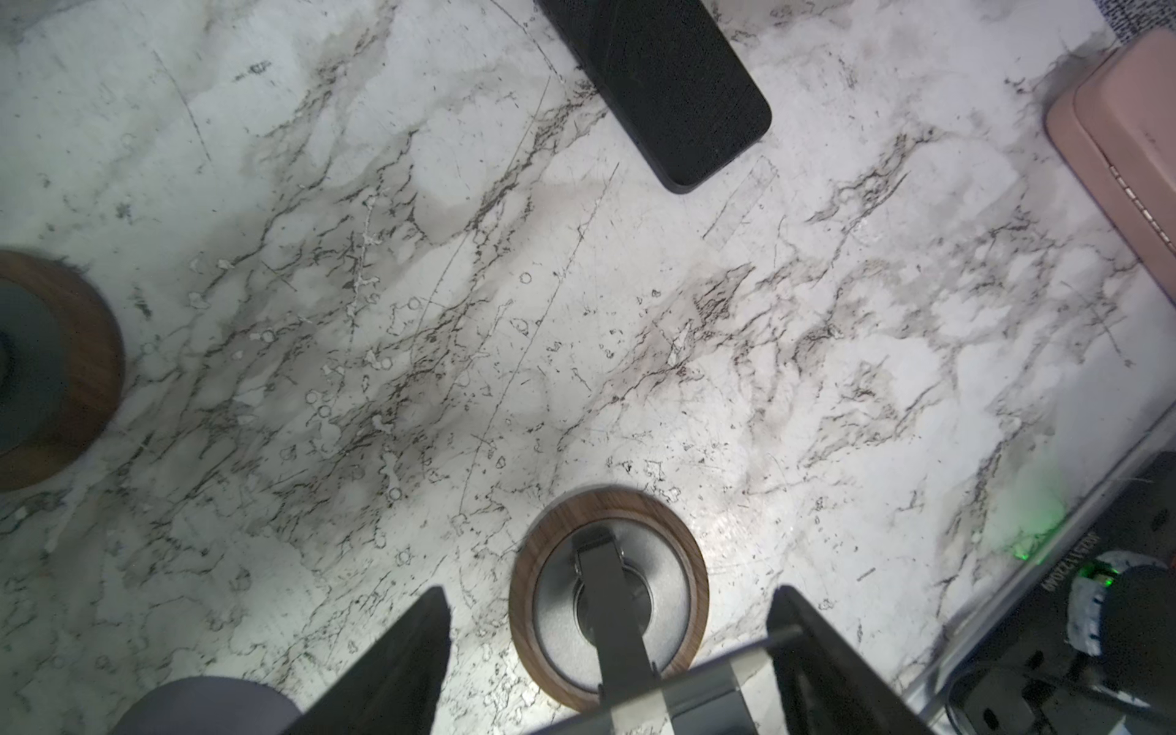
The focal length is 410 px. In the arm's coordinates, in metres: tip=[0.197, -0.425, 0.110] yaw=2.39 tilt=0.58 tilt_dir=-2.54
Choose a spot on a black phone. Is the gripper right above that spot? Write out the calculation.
Black phone: at (663, 67)
Going straight down, the gripper lands at: (570, 516)
Gap right in the picture ≈ 0.045 m
Gap up in the picture ≈ 0.212 m
Picture right, in the arm's axes = (cos(yaw), sin(yaw)) = (cos(2.39), sin(2.39)) = (-0.731, 0.683)
Picture up, in the arm's axes = (-sin(yaw), cos(yaw)) = (-0.683, -0.731)
Move = gap right · picture right + gap up · picture up = 0.045 · (-0.731, 0.683) + 0.212 · (-0.683, -0.731) = (-0.178, -0.124) m
New position = tip + move = (0.197, -0.425) + (-0.178, -0.124) = (0.019, -0.549) m
Distance to move = √((-0.178)² + (-0.124)²) = 0.217 m
Lined up (within 0.02 m)? 0.217 ≥ 0.02, so no
